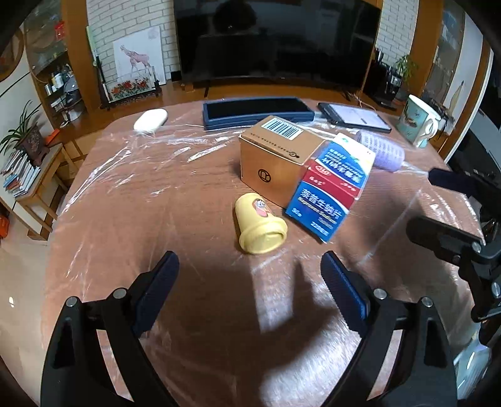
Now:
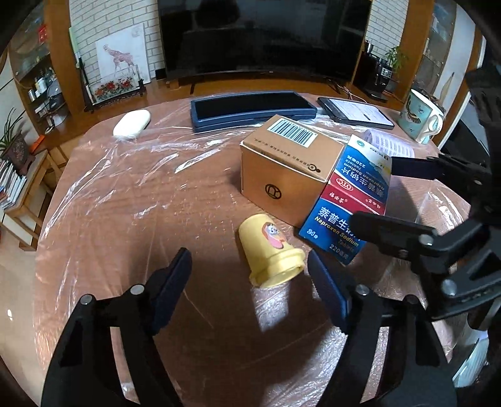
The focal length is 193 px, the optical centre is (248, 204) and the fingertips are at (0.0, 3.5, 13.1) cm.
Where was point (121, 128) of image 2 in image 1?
[141, 123]
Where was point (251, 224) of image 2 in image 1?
[244, 199]
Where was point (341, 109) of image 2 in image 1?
[339, 113]
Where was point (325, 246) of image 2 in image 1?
[308, 223]
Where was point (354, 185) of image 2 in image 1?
[331, 171]
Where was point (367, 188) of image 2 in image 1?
[344, 174]
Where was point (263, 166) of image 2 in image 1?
[256, 154]
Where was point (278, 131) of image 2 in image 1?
[270, 128]
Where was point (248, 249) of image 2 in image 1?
[240, 220]
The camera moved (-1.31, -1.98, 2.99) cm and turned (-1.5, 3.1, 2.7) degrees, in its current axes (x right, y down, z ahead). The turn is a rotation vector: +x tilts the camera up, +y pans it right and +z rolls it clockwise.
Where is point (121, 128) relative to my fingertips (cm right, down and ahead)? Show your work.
Same point in image 1: (141, 123)
Lens distortion: too large to triangulate
Depth by eye ≈ 19.5 cm
Right of the camera ≈ -16.4 cm
Down from the camera ≈ -9.9 cm
Offset = (right, down, depth) − fingertips = (-16.4, -9.9, 19.5) − (0.0, 3.5, 13.1) = (-16.4, -13.4, 6.4) cm
Is that point where the fingertips would close? no
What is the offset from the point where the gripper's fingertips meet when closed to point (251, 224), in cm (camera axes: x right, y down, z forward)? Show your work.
Same point in image 1: (244, 199)
Lens distortion: small
Corrected for the turn = (244, 199) rotated by (1.5, -3.1, -2.7) degrees = (233, 194)
Disparity in y = 194 − 224 = -30 px
Pixels from centre = 194 − 204 = -10 px
Depth = (focal length × move down − pixels from centre × move ahead) ÷ disparity = (193 × (-1.98) − (-10) × 2.99) ÷ (-30) = (-382.14 − (-29.9)) ÷ (-30) = -352.24 ÷ (-30) = 11.7 cm
Right of the camera = (x − centre x) × depth ÷ focal length = (251 − 248) × 11.7 ÷ 193 = 0.2 cm
Down from the camera = (y − centre y) × depth ÷ focal length = (224 − 204) × 11.7 ÷ 193 = 1.2 cm
Offset = (right, down, depth) − fingertips = (0.2, 1.2, 11.7) − (0.0, 3.5, 13.1) = (0.2, -2.3, -1.4) cm
Is that point where the fingertips would close? no
